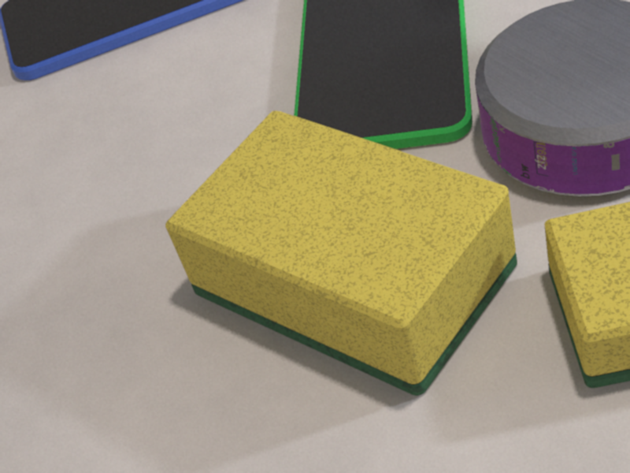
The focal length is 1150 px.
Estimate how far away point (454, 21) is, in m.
0.516
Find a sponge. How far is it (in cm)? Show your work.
Position in the image: (348, 247)
Edges: (210, 175), (487, 304)
Size in the image = sqrt((487 - 210)**2 + (304 - 175)**2) = 306 px
Physical size ~ 11.3 cm
Distance = focal length * physical size / size in the image = 1150 * 11.3 / 306 = 42.5 cm
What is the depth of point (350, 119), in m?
0.486
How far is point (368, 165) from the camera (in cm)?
41.7
